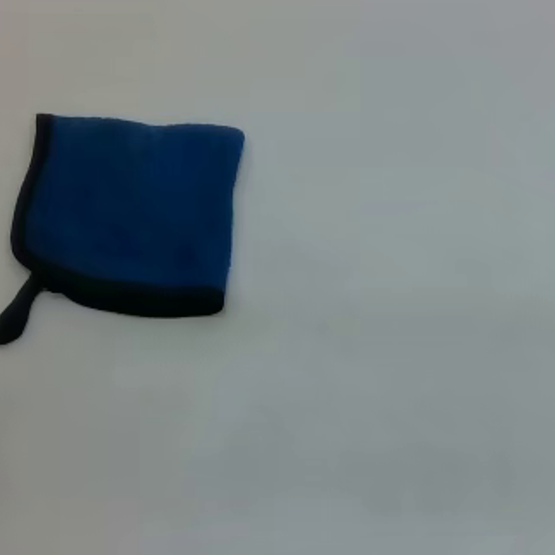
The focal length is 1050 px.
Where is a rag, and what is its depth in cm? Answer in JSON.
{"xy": [130, 212], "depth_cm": 56.1}
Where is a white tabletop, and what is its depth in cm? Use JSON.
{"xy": [376, 464], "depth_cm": 50.5}
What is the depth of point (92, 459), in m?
0.499
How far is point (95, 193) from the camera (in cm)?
56.5
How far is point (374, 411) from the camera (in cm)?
51.9
